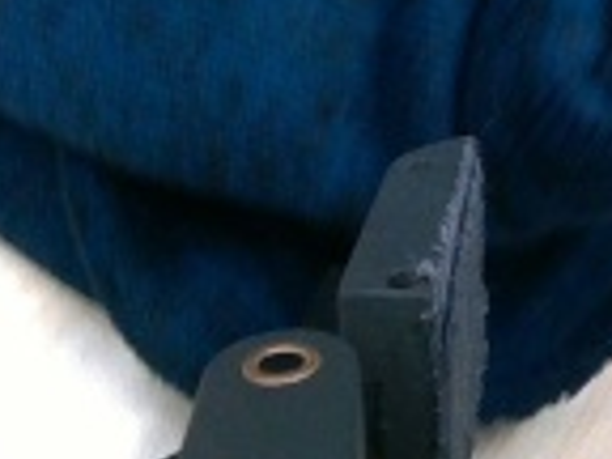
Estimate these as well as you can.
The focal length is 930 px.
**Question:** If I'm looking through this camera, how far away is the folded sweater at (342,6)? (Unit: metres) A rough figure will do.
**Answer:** About 0.15 m.

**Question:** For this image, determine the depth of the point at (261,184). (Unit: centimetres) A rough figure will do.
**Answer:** It's roughly 14 cm from the lens.

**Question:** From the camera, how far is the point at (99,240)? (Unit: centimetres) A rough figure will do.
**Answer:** Estimated at 16 cm.

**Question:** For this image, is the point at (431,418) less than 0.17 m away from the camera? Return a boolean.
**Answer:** true

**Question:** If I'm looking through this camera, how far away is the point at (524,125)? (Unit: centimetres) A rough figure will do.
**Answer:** About 13 cm from the camera.

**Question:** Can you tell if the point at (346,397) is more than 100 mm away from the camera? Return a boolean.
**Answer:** false

